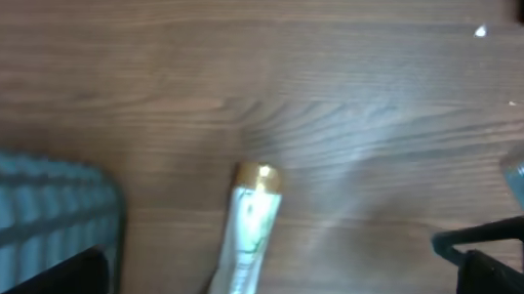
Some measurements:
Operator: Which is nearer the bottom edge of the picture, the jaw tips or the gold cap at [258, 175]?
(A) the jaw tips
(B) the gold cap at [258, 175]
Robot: A
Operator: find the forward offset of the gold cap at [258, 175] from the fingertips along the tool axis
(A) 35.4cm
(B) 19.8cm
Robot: B
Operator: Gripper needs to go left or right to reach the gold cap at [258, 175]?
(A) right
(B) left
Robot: B
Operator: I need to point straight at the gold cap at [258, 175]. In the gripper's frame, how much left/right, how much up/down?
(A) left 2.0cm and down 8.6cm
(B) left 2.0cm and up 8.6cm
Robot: A
